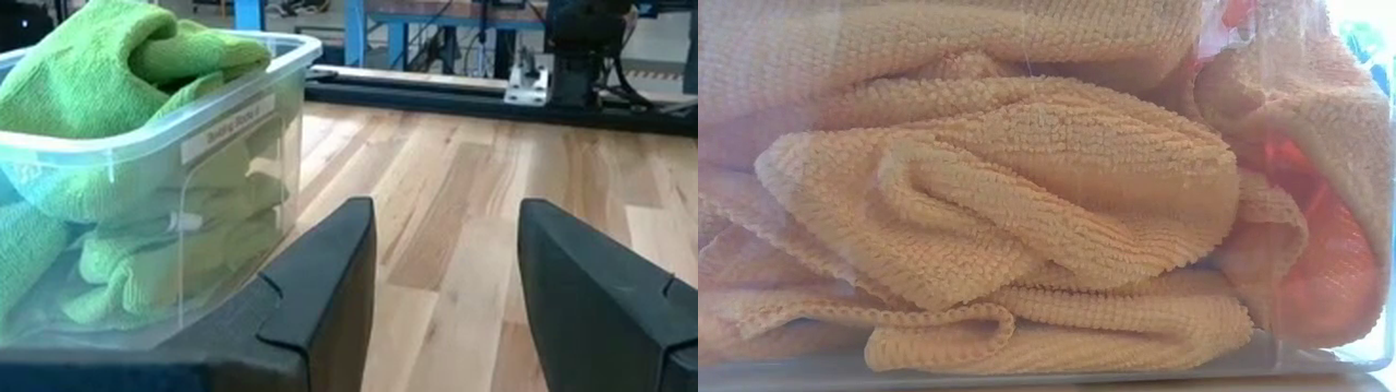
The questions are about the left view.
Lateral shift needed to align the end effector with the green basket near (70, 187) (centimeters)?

Left: 15.7 cm

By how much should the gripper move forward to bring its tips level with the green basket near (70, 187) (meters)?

0.151 m

